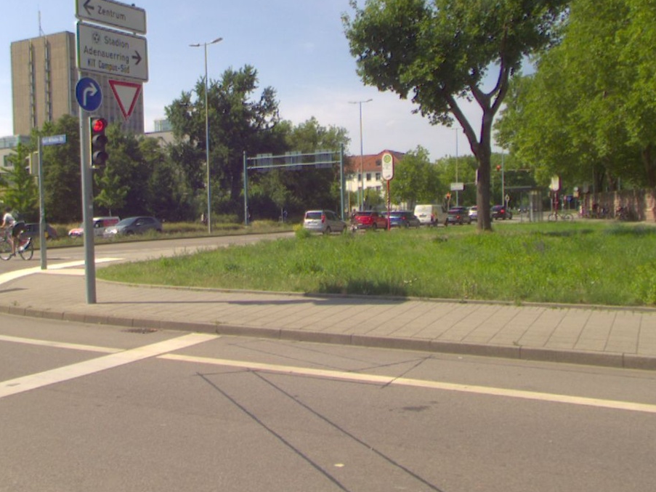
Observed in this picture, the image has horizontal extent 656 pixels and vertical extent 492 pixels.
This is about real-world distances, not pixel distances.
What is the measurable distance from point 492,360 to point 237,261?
1059cm

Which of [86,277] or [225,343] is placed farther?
[86,277]

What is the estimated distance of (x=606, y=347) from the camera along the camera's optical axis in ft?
27.7

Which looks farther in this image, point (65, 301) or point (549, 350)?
point (65, 301)

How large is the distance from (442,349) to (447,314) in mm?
1987

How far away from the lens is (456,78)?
25373 millimetres

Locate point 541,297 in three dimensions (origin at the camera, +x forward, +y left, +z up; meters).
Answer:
(11.36, -3.14, -0.74)

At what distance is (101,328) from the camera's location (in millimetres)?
10246

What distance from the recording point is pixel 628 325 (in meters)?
9.69

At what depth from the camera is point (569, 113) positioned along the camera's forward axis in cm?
4964

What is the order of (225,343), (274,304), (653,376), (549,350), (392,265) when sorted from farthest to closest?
(392,265)
(274,304)
(225,343)
(549,350)
(653,376)

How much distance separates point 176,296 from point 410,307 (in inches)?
169

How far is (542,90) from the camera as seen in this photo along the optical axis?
50.9 metres

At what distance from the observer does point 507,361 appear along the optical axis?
8.24 meters

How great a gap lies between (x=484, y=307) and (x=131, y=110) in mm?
6827

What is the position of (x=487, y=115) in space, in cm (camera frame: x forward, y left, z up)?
(2793, -584, 473)

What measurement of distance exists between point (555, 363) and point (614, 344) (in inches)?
35.1

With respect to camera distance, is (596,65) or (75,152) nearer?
(596,65)

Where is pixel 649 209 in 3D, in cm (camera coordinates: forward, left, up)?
(5317, -2177, 244)

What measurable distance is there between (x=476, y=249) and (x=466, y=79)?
10504 mm

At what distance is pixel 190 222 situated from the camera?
76857mm

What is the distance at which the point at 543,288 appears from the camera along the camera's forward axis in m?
12.1

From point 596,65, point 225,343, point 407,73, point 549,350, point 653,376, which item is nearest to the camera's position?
point 653,376
